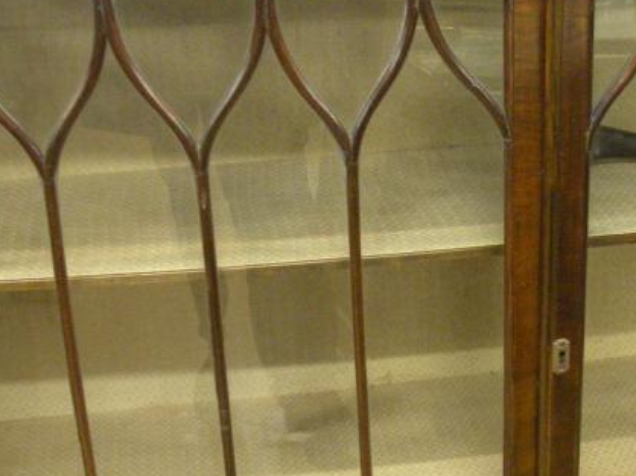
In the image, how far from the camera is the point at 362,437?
963 millimetres

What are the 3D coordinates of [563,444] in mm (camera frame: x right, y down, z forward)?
(205, 173, 941)

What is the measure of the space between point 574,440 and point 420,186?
0.25 meters

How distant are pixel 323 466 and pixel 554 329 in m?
0.24

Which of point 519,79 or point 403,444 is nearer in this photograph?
point 519,79

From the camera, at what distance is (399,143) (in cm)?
89

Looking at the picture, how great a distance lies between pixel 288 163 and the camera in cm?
88

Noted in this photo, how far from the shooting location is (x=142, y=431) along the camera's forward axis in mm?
965

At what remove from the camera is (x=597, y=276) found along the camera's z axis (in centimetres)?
93

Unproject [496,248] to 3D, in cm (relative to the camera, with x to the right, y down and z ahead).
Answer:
(14, 1, 90)

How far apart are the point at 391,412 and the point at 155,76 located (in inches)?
13.4

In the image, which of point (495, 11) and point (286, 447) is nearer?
point (495, 11)

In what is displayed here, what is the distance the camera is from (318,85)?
0.85 metres

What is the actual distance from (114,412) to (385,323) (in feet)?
0.76

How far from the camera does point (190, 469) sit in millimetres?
979

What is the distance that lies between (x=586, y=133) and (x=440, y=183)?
122mm

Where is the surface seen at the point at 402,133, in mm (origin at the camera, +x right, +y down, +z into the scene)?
(65, -79, 881)

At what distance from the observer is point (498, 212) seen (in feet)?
2.91

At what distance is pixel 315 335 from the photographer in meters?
0.94

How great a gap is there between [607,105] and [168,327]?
1.25ft
